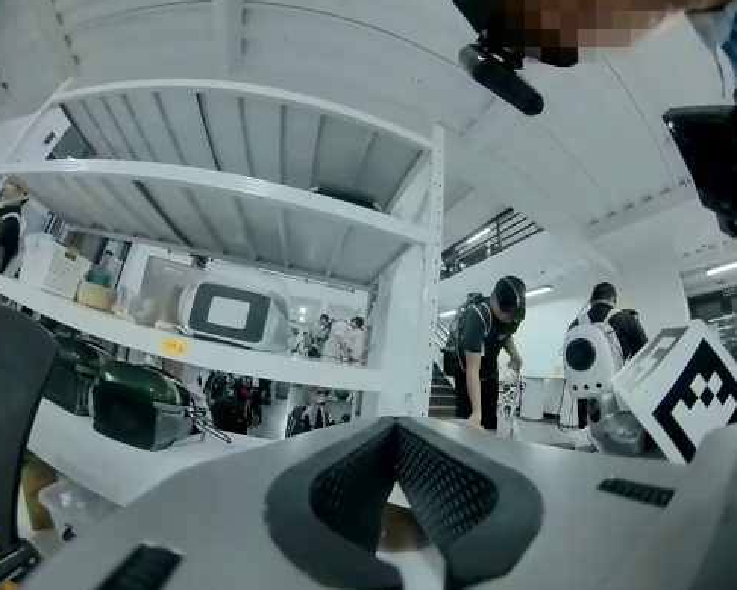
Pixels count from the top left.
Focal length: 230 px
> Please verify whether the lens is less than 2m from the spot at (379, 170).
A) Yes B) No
A
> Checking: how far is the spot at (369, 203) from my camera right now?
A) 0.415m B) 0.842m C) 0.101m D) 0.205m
B
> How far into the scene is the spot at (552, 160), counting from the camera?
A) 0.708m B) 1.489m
B
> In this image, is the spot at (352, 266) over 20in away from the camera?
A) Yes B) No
A
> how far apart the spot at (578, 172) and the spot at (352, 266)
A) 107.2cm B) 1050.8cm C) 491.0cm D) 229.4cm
D
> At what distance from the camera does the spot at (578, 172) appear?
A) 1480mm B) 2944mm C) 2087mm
A
